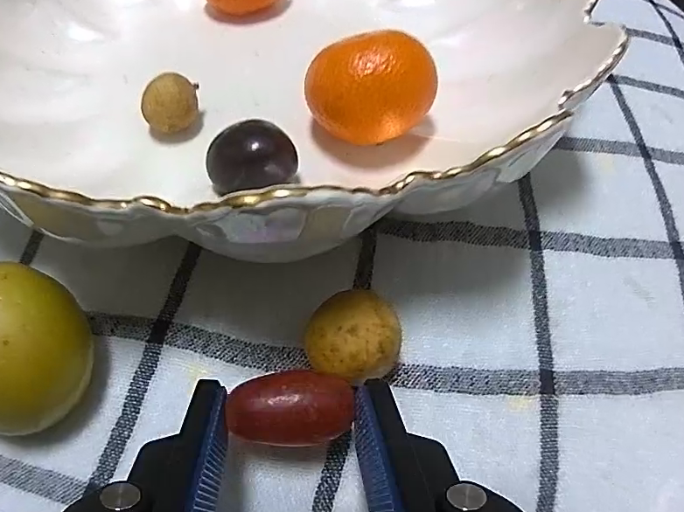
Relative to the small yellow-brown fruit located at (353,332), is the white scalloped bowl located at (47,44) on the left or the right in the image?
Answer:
left
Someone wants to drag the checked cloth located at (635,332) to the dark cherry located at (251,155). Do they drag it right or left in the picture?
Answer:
left
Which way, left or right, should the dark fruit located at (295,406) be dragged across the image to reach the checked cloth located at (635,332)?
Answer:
right
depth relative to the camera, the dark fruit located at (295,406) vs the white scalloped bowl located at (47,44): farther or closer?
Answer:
closer
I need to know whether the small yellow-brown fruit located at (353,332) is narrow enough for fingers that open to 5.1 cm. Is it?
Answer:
yes
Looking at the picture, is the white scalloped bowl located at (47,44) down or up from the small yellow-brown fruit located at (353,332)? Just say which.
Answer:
up
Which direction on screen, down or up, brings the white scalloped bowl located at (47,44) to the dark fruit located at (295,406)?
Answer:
down
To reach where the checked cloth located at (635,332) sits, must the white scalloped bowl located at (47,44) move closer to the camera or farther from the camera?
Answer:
closer
